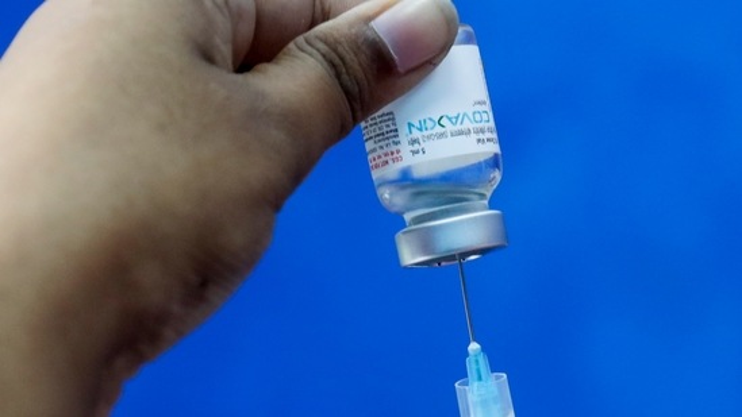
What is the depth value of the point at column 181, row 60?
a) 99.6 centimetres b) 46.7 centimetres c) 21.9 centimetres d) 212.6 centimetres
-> c
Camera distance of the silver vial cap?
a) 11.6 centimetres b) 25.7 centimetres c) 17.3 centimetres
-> b
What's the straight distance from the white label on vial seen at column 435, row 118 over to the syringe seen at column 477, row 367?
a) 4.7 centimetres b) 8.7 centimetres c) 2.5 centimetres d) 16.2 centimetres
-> a
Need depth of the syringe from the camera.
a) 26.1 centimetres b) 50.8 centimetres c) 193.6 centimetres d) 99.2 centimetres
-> a
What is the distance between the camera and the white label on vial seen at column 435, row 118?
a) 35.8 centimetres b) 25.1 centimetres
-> b
